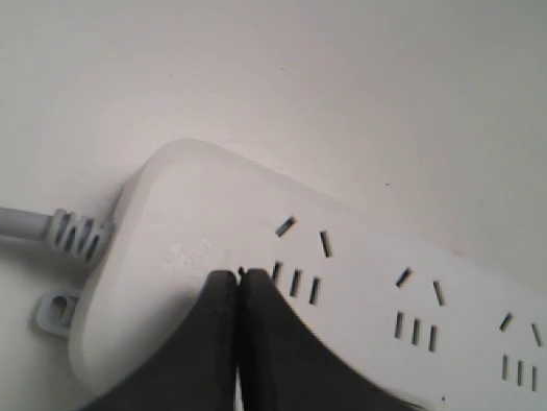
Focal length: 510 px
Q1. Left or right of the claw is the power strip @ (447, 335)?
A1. right

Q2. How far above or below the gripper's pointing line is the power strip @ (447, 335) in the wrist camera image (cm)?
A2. 2.6 down

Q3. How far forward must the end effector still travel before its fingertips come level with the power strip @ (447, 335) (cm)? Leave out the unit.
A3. 3.4

